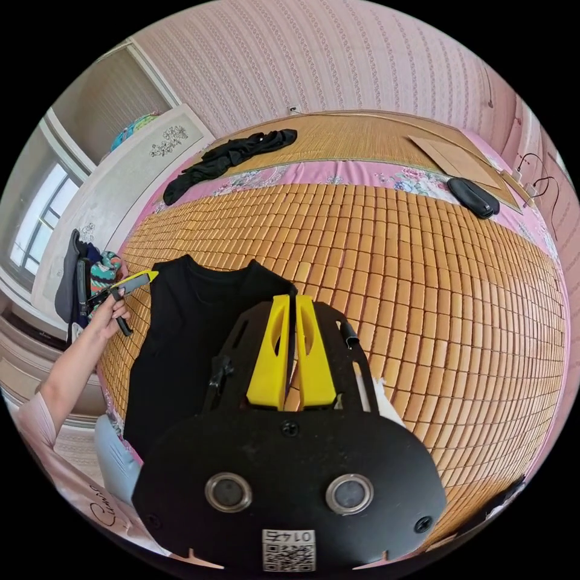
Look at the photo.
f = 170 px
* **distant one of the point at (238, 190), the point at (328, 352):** point at (238, 190)
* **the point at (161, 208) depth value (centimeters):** 71.0
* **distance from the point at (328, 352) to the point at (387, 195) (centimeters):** 39.0
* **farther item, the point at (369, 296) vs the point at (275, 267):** point at (275, 267)
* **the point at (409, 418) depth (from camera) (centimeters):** 15.3
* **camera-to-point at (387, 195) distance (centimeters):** 29.8
